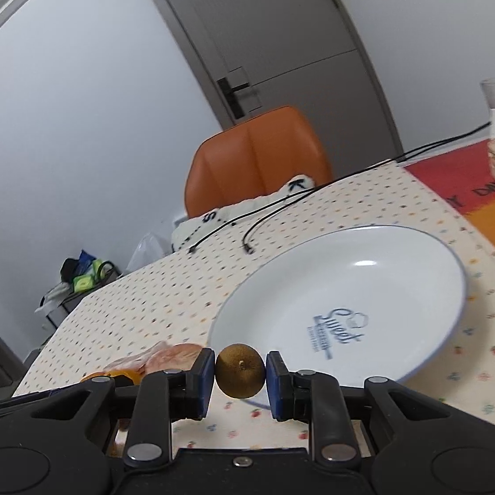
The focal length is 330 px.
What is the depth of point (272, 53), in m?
1.400
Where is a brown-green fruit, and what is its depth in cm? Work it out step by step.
Pixel: (240, 370)
Opposite edges: (240, 343), (240, 399)
Size in the image = 399 − 343 = 56 px
Real size ≈ 2.2 cm
Distance from the camera = focal length × real size / size in the image = 330 × 2.2 / 56 = 13.0 cm
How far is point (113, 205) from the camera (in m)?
1.851
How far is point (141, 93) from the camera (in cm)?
152.6
